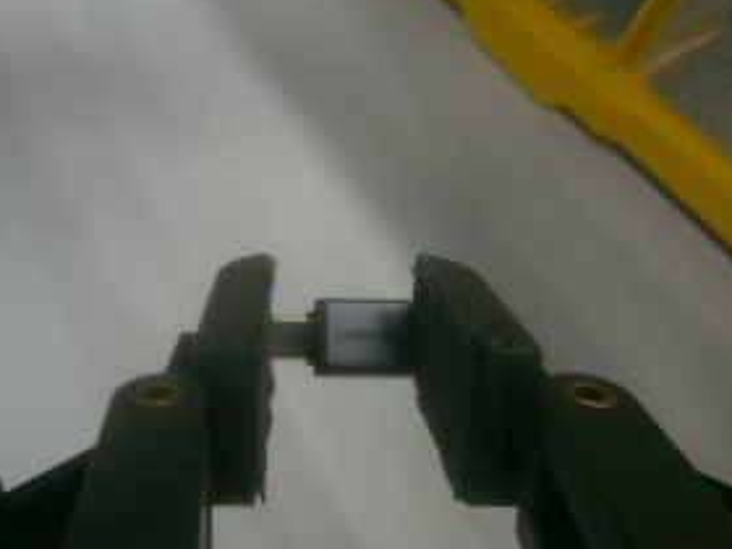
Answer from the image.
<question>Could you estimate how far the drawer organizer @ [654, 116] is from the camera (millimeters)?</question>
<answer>207</answer>
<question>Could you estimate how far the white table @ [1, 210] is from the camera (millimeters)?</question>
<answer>183</answer>
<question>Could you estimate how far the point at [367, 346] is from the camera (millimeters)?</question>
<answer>89</answer>
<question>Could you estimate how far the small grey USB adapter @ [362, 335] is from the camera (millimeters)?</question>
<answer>89</answer>
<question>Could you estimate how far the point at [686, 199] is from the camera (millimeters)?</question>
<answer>209</answer>
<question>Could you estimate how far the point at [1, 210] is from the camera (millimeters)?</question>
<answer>183</answer>
